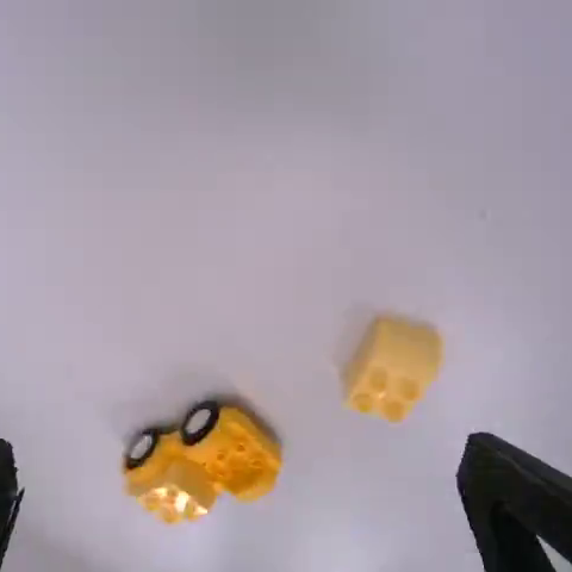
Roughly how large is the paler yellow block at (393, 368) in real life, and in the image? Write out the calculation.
Physical span ≈ 5.2 cm
Opposite edges: (367, 413), (420, 323)
Span in the image = √((420 - 367)² + (413 - 323)²) = 104 px
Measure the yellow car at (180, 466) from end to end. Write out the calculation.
Physical span ≈ 8.9 cm
Opposite edges: (126, 484), (269, 437)
Span in the image = √((269 - 126)² + (484 - 437)²) = 151 px
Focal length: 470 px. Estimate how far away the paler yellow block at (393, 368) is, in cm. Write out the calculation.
Depth = focal length · physical span / span in the image = 470 · 5.2 / 104 = 23.5 cm
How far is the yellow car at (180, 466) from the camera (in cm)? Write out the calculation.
Depth = focal length · physical span / span in the image = 470 · 8.9 / 151 = 27.7 cm
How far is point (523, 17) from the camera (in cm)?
15.6
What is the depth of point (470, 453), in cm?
9.2
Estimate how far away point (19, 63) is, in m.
0.18
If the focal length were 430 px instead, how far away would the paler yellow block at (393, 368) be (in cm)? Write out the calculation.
Depth = focal length · physical span / span in the image = 430 · 5.2 / 104 = 21.5 cm
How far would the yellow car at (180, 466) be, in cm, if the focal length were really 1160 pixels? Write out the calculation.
Depth = focal length · physical span / span in the image = 1160 · 8.9 / 151 = 68.4 cm
